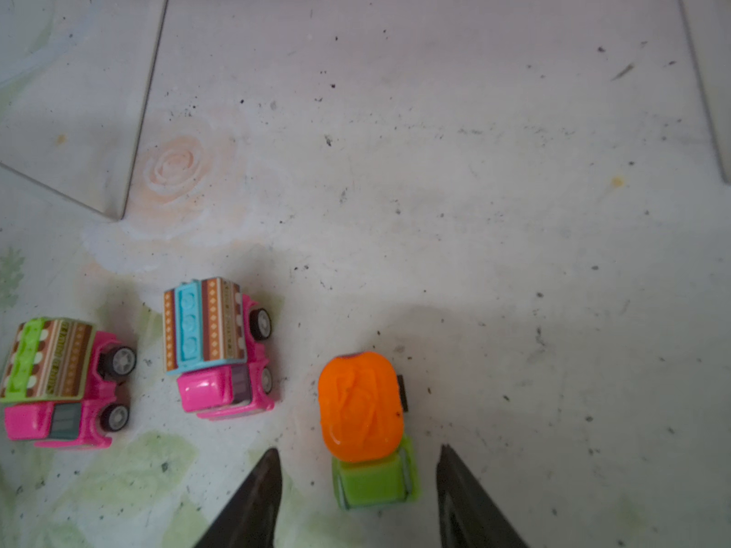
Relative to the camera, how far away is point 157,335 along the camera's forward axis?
14.4cm

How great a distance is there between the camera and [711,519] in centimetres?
9.7

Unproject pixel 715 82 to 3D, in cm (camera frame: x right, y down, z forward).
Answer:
(14.2, -7.3, 13.3)

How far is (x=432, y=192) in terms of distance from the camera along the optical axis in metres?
0.140

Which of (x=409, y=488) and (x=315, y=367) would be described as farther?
(x=315, y=367)

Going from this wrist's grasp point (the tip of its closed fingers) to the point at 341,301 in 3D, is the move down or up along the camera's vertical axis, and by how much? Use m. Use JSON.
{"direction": "up", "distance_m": 0.043}

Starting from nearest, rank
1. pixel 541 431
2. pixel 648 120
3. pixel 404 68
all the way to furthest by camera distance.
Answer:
pixel 541 431
pixel 648 120
pixel 404 68

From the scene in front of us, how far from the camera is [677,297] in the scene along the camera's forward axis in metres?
0.115

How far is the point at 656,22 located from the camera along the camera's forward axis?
0.145m

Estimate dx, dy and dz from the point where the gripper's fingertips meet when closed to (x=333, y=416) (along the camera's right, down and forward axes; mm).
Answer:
(-7, -16, -3)

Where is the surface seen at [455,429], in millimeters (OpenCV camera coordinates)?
(34, 55, 115)

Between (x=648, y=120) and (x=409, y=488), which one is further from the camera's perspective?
(x=648, y=120)

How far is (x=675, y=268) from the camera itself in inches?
4.63

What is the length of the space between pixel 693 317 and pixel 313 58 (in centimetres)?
20.0

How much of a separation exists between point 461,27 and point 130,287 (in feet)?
0.679

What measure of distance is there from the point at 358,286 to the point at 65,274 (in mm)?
161

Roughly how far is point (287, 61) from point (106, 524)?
226 mm

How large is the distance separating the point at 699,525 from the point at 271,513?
13.4 centimetres

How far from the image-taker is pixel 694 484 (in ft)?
0.328

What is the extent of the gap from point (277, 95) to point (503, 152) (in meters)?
0.119

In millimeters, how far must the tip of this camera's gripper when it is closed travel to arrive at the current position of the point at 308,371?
45

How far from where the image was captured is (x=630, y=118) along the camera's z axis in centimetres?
13.5

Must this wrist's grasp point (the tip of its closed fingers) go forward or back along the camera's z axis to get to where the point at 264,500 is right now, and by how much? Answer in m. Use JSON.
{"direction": "back", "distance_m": 0.021}

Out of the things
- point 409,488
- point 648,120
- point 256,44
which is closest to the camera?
point 409,488

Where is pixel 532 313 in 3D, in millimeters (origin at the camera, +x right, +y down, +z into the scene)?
(65, 15, 121)

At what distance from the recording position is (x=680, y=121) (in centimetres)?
13.1

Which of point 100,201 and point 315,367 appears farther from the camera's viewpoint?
point 100,201
